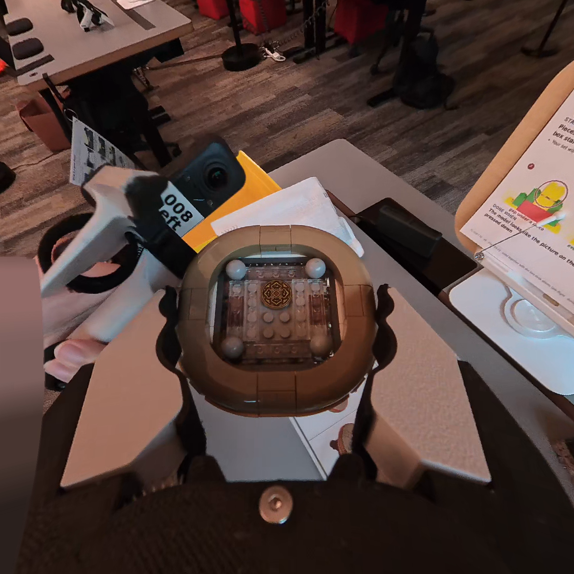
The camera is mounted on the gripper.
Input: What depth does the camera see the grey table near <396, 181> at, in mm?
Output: 722 mm
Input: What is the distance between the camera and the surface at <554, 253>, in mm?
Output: 352 mm
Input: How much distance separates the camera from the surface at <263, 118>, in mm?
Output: 2354 mm
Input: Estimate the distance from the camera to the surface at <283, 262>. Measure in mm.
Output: 156 mm
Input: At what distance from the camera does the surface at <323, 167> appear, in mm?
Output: 787 mm
